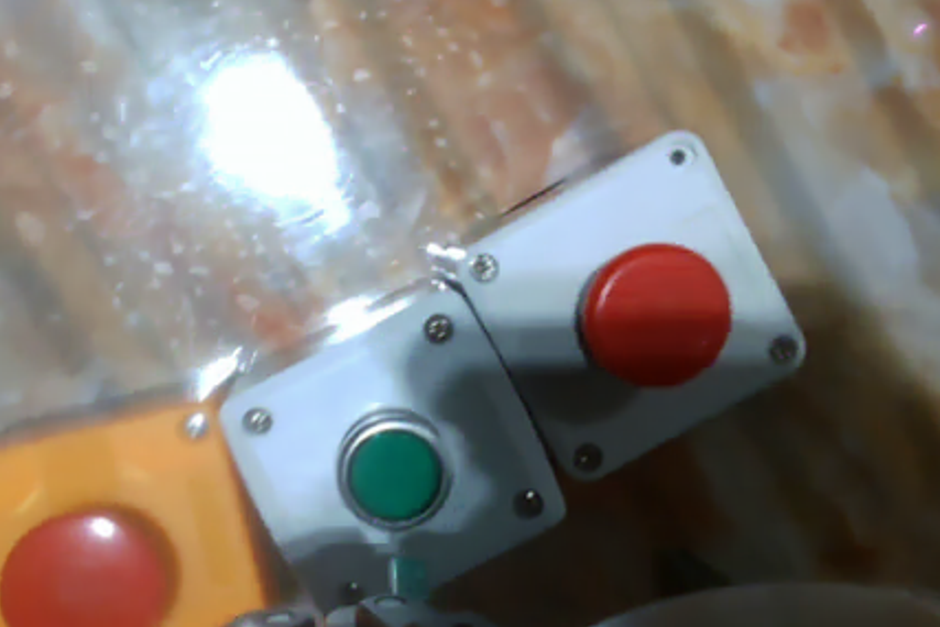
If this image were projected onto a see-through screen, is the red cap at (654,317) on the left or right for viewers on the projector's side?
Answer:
right
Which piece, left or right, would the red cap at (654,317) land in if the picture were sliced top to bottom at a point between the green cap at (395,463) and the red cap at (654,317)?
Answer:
right
